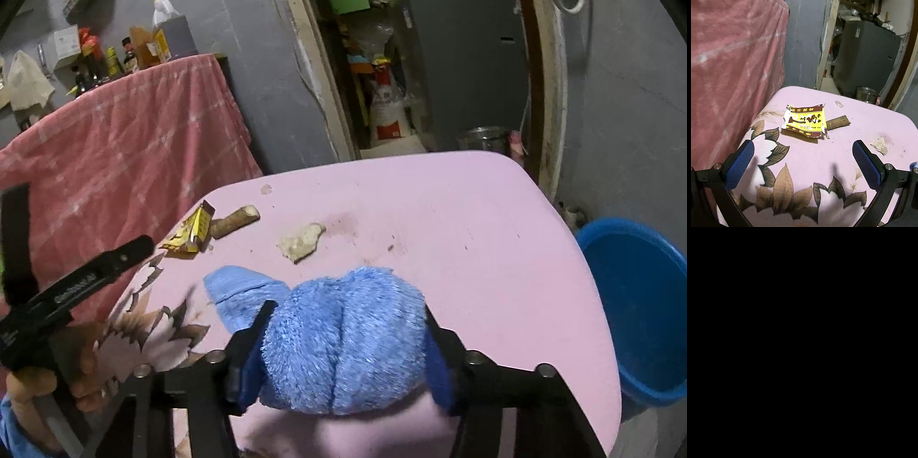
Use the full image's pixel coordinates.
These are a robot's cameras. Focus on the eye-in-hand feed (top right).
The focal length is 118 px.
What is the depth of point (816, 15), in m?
0.470
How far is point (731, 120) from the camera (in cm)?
16.1
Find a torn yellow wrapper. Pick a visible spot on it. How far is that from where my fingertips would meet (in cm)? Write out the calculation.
Where the fingertips would meet: pixel (801, 138), depth: about 13.1 cm
Torn yellow wrapper: pixel (804, 121), depth: about 18.6 cm
Forward = object depth - fingertip depth = 18.6 - 13.1 = 5.5 cm
Right of the fingertips: about 0.4 cm
Down from the fingertips: about -1.3 cm
Total distance = sqrt(forward^2 + right^2 + down^2) = sqrt(5.5^2 + 0.4^2 + (-1.3)^2) = 5.7 cm
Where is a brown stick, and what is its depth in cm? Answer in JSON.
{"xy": [838, 122], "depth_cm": 20.5}
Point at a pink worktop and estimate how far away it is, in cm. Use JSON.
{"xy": [869, 124], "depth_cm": 22.9}
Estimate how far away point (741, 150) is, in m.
0.085
